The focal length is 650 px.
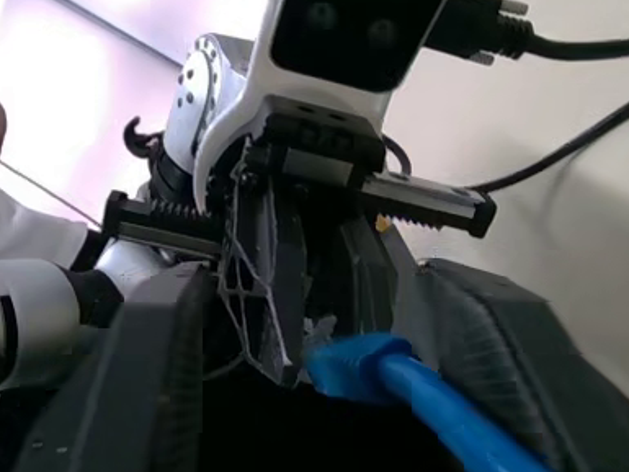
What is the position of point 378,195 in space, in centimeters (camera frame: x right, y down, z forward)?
(1.8, -1.2, 18.5)

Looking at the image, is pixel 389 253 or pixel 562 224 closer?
pixel 389 253

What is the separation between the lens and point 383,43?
16.5 centimetres

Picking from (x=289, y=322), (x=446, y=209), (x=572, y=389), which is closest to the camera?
(x=572, y=389)

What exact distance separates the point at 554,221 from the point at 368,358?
259 millimetres

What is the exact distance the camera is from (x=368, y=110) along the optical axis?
0.18 m

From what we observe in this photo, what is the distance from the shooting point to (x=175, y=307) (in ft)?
0.25

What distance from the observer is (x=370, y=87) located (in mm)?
173

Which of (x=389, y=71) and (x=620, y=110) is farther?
(x=620, y=110)

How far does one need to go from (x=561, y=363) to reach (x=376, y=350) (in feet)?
0.08

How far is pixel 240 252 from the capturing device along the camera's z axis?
16.2 cm

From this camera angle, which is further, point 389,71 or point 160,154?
point 160,154

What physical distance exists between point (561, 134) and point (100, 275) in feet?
0.83

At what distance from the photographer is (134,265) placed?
1.108 ft

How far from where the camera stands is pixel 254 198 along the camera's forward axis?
6.80 inches

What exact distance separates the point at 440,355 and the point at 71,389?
0.04m

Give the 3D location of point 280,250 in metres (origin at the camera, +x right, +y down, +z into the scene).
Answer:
(-0.008, 0.003, 0.148)

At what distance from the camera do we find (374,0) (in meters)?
0.16

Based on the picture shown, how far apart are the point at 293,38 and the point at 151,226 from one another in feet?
0.23

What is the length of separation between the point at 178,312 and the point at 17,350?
26.4 cm

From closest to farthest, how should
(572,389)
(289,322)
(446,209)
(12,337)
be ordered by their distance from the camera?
(572,389)
(289,322)
(446,209)
(12,337)

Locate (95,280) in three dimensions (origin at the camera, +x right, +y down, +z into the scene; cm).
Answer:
(-11.9, 2.4, 34.1)

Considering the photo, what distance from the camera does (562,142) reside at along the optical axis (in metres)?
0.33
